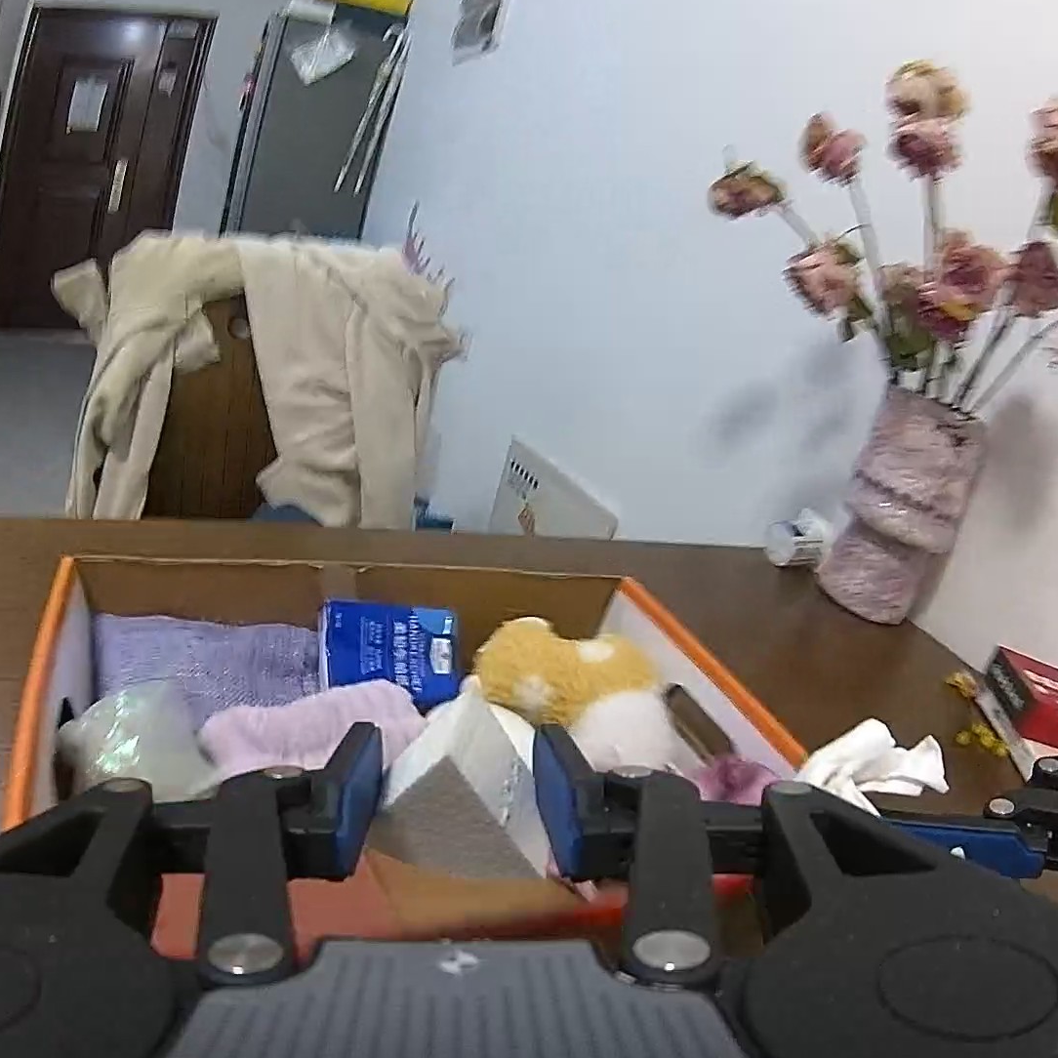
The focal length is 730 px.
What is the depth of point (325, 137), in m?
2.460
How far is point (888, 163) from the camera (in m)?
0.703
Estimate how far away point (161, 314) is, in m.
0.890
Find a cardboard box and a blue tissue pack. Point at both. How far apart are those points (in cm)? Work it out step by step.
Cardboard box: at (120, 586), depth ≈ 33.7 cm
Blue tissue pack: at (407, 648), depth ≈ 37.8 cm
Offset across the image ≈ 14.6 cm
Depth offset = 37.8 - 33.7 = 4.1 cm
Straight-line distance = √(offset across the image² + depth offset²) = √(14.6² + 4.1²) = 15.2 cm
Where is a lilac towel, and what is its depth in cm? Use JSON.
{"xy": [245, 740], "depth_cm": 27.8}
